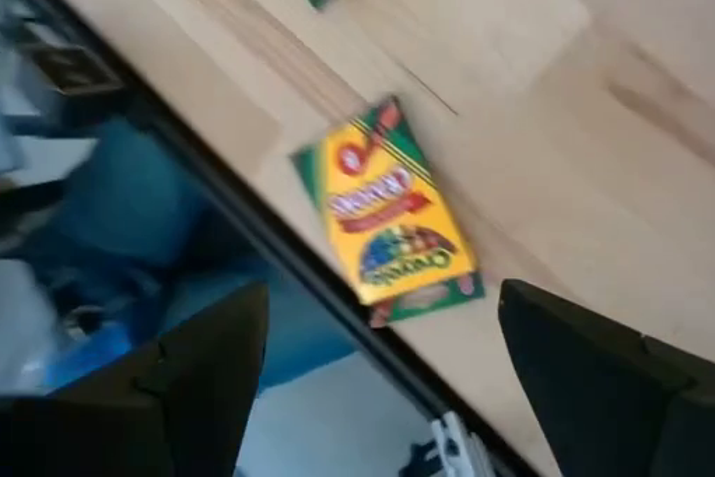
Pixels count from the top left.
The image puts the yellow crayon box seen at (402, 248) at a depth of 24.9cm.
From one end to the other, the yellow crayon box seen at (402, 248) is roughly 9.8cm.
